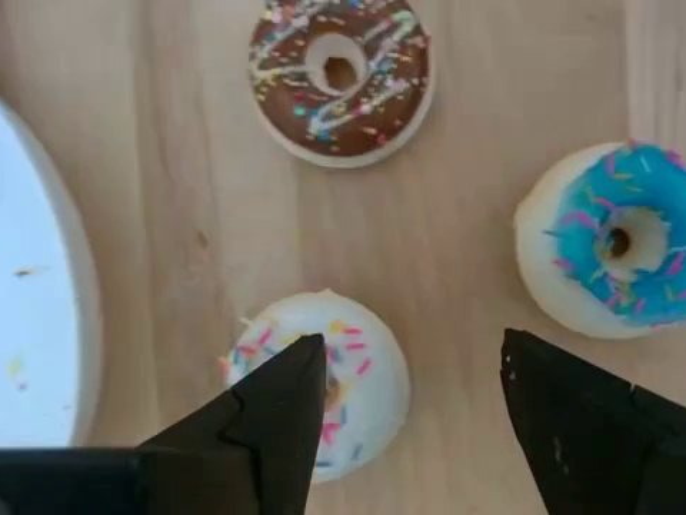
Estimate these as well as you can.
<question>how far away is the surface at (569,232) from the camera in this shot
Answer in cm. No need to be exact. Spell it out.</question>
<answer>eleven centimetres</answer>
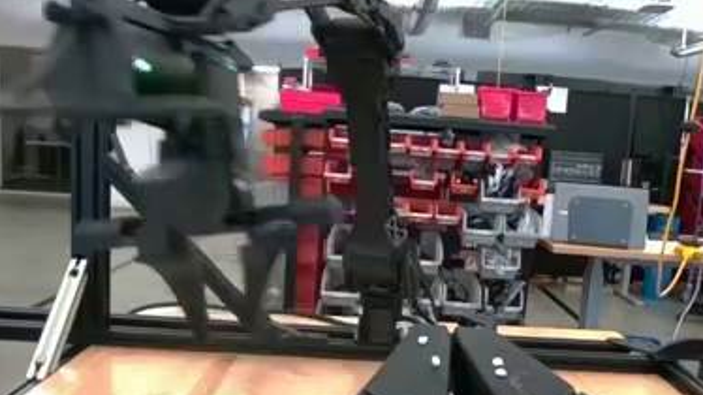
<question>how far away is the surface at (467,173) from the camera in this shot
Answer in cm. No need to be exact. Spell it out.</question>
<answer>two hundred twenty-nine centimetres</answer>
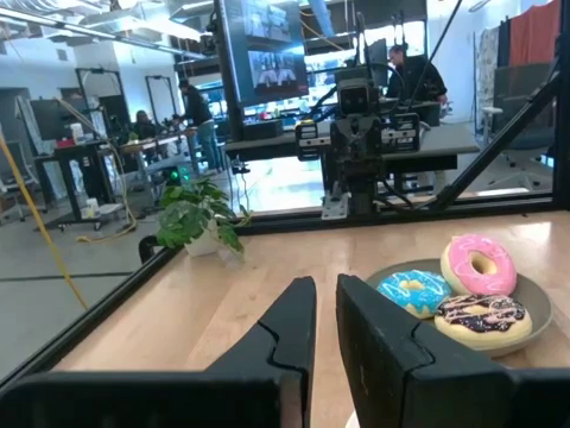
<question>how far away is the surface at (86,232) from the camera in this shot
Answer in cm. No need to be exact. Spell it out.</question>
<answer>three hundred seventy-nine centimetres</answer>
